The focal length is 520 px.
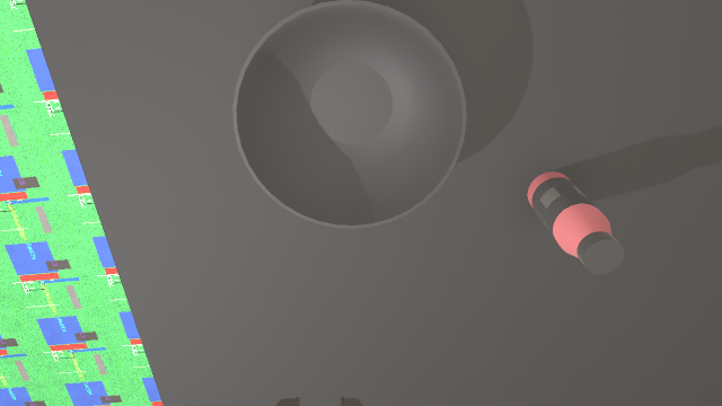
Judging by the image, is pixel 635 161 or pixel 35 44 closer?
pixel 635 161

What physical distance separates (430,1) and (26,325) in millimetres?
1661

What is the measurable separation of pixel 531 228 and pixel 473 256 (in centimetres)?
6.4

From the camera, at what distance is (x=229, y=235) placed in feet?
1.716

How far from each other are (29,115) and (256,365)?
1.095m

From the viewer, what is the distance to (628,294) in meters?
0.549

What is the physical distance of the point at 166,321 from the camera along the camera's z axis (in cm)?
56.7

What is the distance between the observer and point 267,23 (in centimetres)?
44.0

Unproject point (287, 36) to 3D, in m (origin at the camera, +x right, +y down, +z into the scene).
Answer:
(-0.057, -0.129, 0.404)

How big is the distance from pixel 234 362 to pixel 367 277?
188 mm

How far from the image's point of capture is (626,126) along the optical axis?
47.5cm

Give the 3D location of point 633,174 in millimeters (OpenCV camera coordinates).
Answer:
(258, -27, 493)

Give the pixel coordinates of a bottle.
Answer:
(575, 222)

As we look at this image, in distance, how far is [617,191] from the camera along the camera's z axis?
501 millimetres

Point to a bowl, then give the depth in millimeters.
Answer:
(349, 114), 468 millimeters

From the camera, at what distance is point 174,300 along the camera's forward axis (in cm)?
55.6

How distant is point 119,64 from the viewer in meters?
0.455

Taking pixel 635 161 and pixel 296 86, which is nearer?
pixel 296 86

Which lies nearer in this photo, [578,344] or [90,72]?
[90,72]
